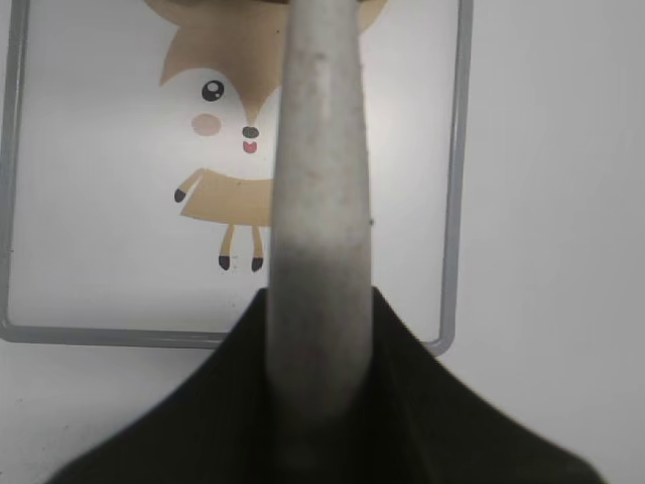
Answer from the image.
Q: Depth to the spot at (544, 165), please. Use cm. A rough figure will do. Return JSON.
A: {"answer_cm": 27}
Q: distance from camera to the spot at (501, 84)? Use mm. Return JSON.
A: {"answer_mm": 264}
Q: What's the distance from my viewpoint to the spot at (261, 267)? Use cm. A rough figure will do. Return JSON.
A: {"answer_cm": 25}
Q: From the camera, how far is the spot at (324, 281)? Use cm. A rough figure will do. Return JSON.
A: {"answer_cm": 8}
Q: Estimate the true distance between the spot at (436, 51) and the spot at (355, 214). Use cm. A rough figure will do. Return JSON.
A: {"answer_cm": 20}
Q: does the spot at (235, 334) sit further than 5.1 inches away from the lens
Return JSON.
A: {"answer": false}
